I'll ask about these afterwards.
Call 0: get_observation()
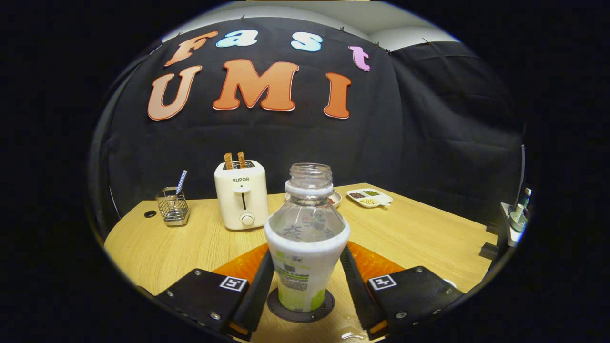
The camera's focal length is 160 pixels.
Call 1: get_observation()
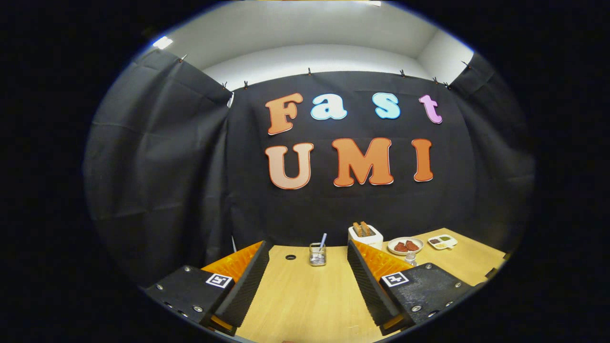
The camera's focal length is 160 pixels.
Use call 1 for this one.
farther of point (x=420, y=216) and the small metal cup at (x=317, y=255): point (x=420, y=216)
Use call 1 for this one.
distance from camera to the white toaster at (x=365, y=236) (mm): 597
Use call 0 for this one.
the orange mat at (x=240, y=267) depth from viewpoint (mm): 88
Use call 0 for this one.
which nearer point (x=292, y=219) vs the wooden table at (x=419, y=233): point (x=292, y=219)
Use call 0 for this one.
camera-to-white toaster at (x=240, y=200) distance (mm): 292
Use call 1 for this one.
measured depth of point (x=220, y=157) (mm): 882
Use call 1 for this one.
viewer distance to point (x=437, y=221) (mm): 732
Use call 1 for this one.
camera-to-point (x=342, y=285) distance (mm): 398
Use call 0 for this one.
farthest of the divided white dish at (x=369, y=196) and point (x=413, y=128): point (x=413, y=128)
